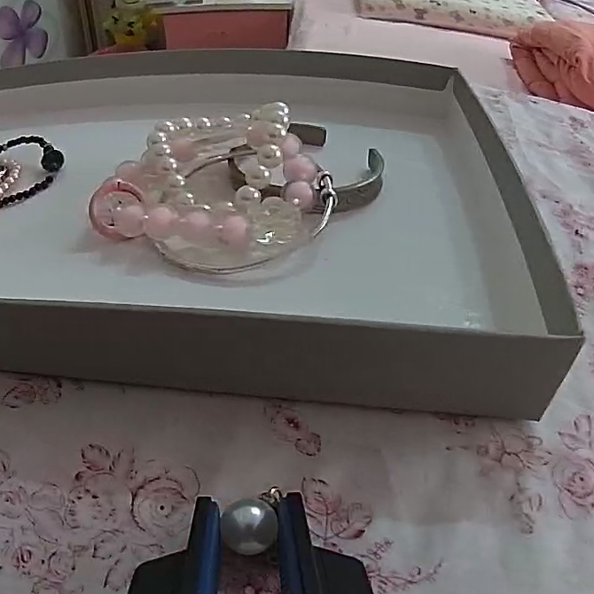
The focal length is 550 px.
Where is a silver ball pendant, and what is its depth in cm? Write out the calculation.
Location: (247, 523)
Edge pixels: (249, 498), (249, 555)
Size in pixels = 555 - 498 = 57 px
True size ≈ 1.3 cm
Depth = focal length × true size / size in pixels = 550 × 1.3 / 57 = 12.5 cm
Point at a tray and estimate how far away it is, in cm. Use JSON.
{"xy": [429, 299], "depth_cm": 17.4}
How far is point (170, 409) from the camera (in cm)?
15.1
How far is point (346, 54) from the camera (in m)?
0.249
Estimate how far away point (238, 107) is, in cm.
26.8
